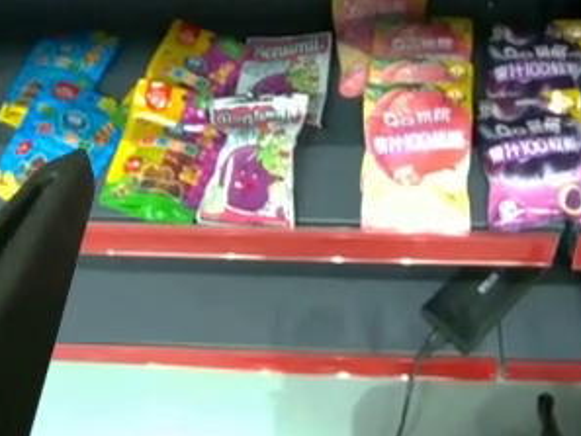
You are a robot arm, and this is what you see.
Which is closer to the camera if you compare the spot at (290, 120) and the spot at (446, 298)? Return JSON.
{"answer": "spot at (290, 120)"}
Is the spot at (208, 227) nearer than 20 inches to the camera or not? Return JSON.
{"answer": false}
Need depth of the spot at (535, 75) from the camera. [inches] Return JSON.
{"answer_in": 28}
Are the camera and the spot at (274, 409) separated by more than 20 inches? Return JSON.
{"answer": true}
